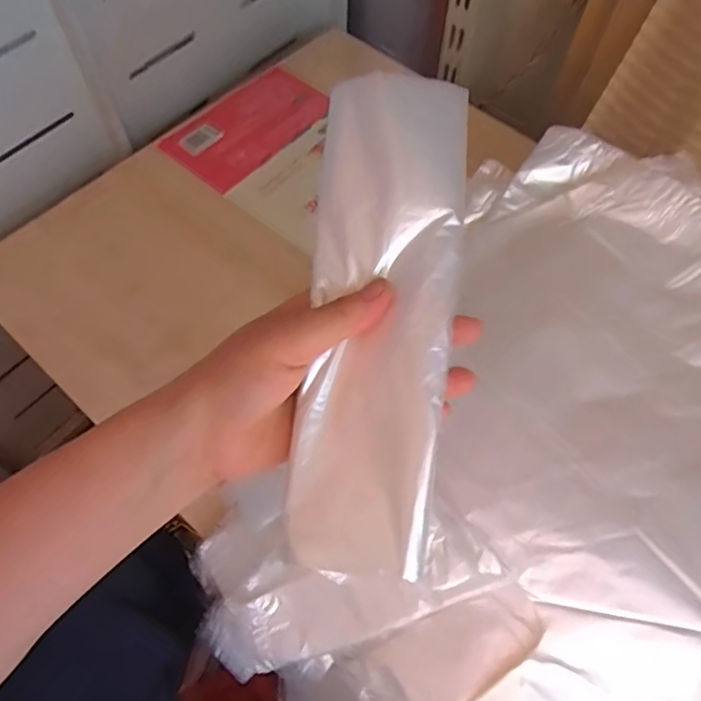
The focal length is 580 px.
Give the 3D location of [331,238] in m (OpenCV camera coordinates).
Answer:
(-0.010, -0.055, 0.284)

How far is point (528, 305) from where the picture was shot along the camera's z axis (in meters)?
0.378

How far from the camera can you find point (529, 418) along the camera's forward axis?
35.0 cm

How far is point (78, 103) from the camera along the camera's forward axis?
21.39 inches

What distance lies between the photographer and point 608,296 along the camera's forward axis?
38.6 centimetres

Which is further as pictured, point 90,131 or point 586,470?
point 90,131

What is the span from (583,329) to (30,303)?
1.648ft

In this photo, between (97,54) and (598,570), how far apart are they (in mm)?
574

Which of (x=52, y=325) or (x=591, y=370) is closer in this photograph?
(x=591, y=370)

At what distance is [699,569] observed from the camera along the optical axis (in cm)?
31.8

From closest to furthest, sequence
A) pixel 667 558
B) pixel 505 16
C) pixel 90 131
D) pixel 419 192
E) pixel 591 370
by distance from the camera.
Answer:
pixel 419 192
pixel 667 558
pixel 591 370
pixel 90 131
pixel 505 16

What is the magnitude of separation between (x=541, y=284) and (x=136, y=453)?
271mm

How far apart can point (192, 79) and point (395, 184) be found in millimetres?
470

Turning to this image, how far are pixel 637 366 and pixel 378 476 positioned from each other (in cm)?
21.1

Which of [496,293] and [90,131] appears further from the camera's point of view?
[90,131]

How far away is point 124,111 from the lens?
1.933 ft

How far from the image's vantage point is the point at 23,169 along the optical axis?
0.543 metres

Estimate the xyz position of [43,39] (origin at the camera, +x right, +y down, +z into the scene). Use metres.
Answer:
(-0.258, -0.262, 0.486)

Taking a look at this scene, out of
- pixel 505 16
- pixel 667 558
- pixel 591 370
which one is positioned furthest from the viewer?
pixel 505 16

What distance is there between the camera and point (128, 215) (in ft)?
1.911

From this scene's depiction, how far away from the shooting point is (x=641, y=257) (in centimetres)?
39.7

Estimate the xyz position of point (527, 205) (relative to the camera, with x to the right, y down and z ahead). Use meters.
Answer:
(0.136, -0.111, 0.445)

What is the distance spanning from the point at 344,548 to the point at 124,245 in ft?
1.485
